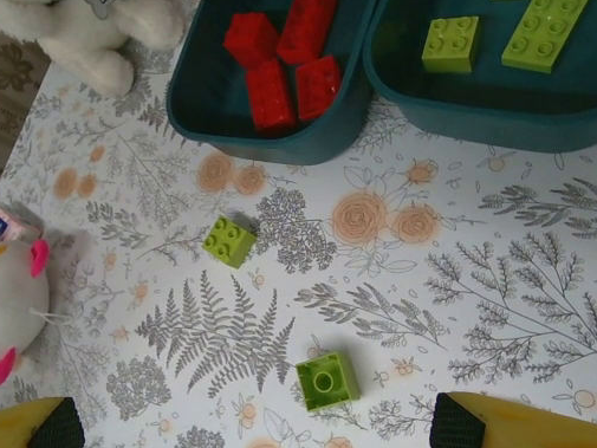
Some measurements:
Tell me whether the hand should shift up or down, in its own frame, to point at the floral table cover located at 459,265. down
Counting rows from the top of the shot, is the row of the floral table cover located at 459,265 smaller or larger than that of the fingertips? smaller
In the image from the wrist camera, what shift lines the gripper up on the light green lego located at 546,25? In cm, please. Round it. 19 cm right, then 7 cm up
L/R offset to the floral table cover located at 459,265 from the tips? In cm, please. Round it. 14 cm right
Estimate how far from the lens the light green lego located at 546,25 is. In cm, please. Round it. 30 cm
